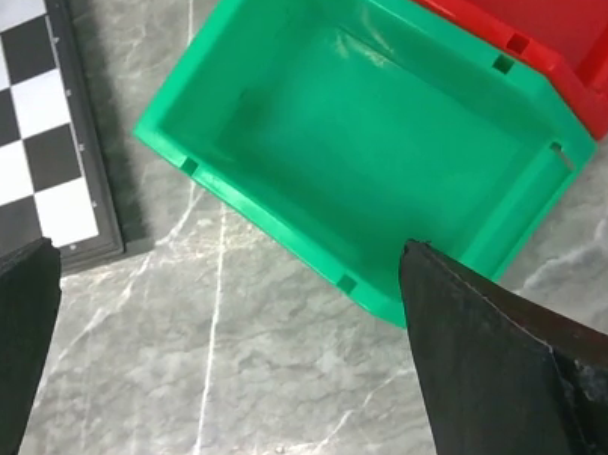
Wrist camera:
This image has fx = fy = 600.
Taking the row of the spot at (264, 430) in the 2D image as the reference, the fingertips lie above it.
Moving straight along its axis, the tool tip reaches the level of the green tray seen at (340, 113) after 16.4 centimeters.
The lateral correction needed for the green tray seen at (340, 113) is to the right.
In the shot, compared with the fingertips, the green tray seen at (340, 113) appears higher.
